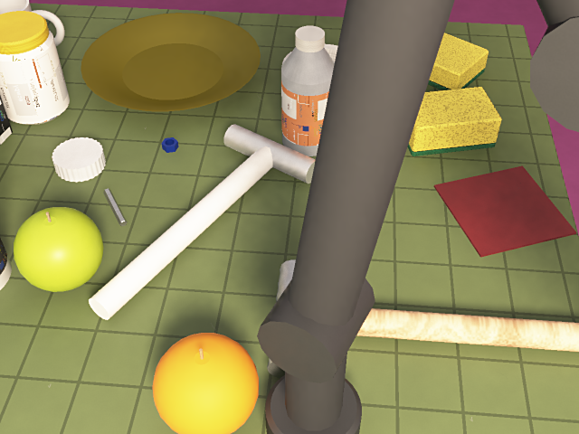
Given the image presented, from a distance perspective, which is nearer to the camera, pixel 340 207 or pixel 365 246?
pixel 340 207

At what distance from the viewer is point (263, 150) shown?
0.78m

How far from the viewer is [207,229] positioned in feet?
2.42

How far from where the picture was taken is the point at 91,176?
0.79 m

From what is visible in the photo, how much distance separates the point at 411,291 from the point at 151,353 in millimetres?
242

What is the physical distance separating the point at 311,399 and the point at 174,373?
4.09 inches

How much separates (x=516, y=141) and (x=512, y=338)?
29.6 cm

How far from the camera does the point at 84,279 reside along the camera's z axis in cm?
65.8

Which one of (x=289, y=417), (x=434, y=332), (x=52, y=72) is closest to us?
(x=289, y=417)

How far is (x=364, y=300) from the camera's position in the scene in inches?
18.58

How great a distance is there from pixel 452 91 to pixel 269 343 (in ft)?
1.55

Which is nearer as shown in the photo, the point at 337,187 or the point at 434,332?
the point at 337,187

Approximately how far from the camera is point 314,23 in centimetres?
101.8

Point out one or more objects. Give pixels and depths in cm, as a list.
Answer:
- nut (169, 145): 83.0 cm
- bottle (305, 90): 75.4 cm

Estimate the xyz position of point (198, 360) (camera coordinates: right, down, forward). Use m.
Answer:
(-0.067, 0.105, 0.537)

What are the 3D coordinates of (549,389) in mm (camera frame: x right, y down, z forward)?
(216, 143, 605)

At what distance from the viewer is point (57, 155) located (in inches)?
31.12

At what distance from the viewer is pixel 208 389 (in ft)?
1.73
